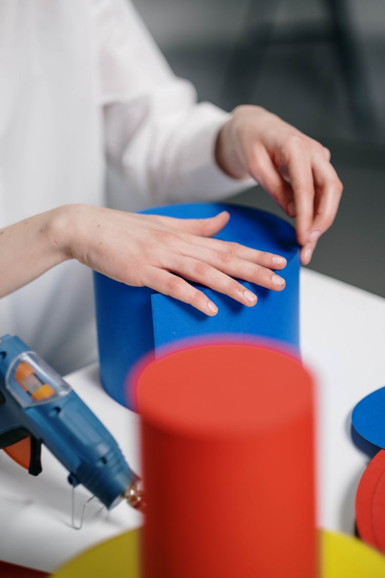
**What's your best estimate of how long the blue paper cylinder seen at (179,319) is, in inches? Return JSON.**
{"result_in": 6.7}

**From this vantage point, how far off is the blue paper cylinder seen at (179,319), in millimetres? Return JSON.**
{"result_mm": 708}

